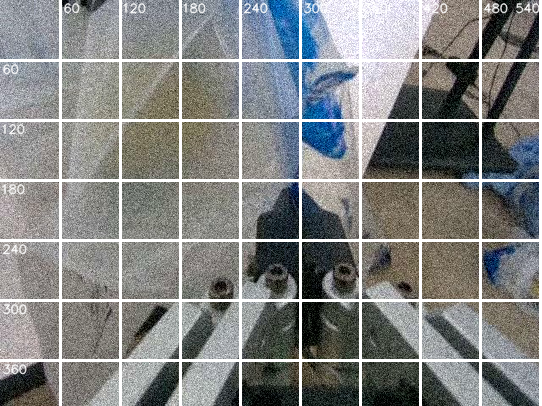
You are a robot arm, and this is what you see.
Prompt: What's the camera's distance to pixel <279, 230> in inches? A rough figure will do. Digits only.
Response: 4

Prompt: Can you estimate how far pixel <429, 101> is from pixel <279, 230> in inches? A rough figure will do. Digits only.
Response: 56

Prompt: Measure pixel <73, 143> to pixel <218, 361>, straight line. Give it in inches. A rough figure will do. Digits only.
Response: 12

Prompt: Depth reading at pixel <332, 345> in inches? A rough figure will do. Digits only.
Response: 4

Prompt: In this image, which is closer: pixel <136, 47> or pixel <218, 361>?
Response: pixel <218, 361>

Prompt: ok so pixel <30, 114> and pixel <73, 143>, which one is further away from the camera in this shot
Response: pixel <73, 143>

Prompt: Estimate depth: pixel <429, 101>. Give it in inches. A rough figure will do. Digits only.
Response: 50

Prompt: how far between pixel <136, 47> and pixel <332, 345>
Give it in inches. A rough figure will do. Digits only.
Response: 11

